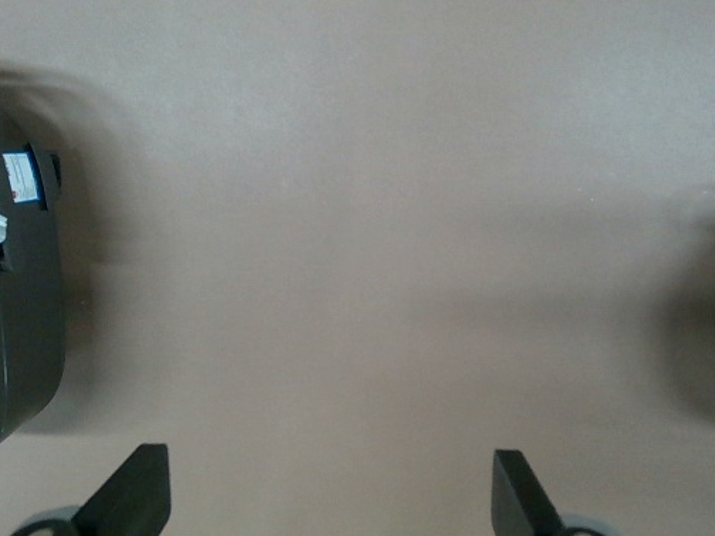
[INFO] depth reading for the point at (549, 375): 0.619 m
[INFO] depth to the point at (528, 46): 0.549 m
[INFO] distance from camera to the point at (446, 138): 0.571 m
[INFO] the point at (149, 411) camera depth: 0.650 m
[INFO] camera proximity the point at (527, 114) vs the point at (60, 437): The point at (527, 114)
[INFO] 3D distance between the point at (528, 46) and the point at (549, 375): 0.355 m
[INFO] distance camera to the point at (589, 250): 0.588 m
